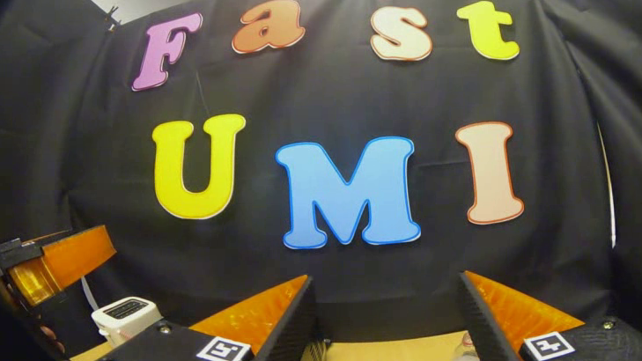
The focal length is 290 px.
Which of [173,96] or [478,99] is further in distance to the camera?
[173,96]

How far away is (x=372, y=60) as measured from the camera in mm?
627

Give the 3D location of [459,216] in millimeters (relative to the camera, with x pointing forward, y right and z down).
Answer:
(579, 310, 97)

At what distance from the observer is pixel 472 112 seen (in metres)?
0.574

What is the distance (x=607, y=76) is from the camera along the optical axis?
369 mm

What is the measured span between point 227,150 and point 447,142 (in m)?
0.535

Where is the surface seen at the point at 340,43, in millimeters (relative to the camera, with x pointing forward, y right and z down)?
(645, 35, -398)

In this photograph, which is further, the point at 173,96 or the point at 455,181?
the point at 173,96

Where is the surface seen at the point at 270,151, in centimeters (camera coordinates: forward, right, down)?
(66.3, -12.2, -7.5)

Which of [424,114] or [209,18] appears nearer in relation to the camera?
[424,114]

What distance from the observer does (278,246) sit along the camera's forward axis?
0.657 m

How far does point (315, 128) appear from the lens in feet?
2.114

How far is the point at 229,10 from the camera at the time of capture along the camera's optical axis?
2.380 ft

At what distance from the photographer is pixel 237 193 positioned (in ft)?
2.215

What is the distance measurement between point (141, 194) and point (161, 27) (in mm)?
655

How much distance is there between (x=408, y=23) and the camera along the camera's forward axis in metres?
0.618

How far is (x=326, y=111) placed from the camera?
64.1 cm

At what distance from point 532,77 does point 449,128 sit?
30.3cm

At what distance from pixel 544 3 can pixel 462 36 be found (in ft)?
1.197

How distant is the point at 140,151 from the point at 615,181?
1.320m

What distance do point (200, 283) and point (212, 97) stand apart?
57.4cm
